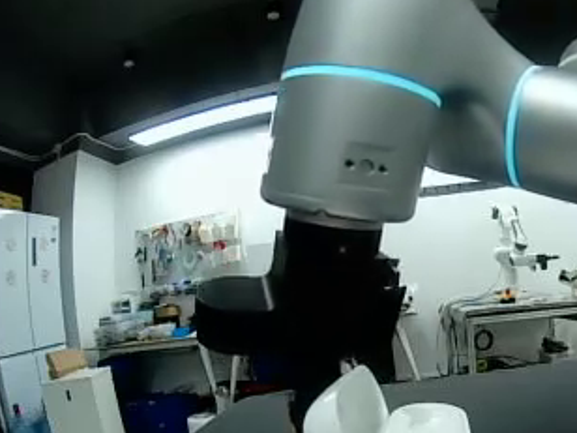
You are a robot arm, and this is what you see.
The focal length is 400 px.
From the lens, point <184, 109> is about 136.7 inches away.
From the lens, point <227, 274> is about 131.6 inches away.
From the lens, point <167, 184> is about 148.3 inches away.
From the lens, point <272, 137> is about 9.0 inches away.
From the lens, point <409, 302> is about 109.3 inches away.
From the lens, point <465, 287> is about 108.9 inches away.
